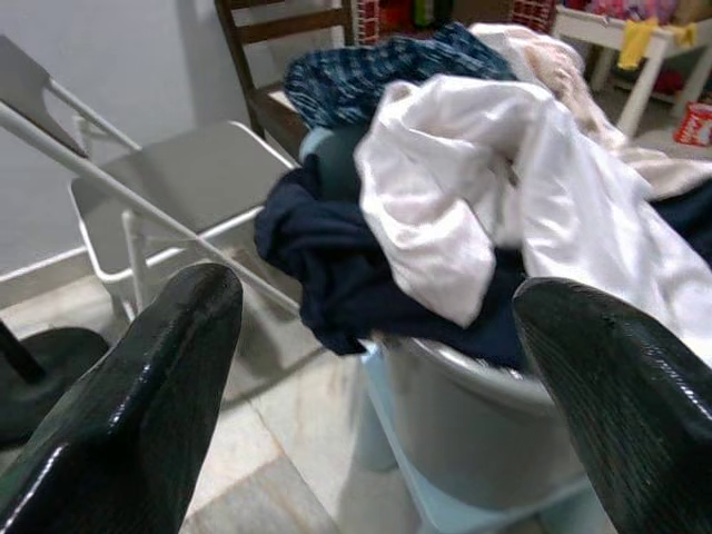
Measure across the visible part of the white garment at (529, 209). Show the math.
Actual size ≈ 25.1 cm
Edge pixels: (363, 184), (674, 232)
Size in pixels = √((674 − 363)² + (232 − 184)²) = 315 px
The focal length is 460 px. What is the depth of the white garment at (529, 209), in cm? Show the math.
Depth = focal length × actual size / size in pixels = 460 × 25.1 / 315 = 36.7 cm
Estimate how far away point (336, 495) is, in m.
0.865
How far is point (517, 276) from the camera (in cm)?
35.4
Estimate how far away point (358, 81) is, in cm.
43.0
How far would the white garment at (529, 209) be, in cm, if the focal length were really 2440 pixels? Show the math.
Depth = focal length × actual size / size in pixels = 2440 × 25.1 / 315 = 194.4 cm
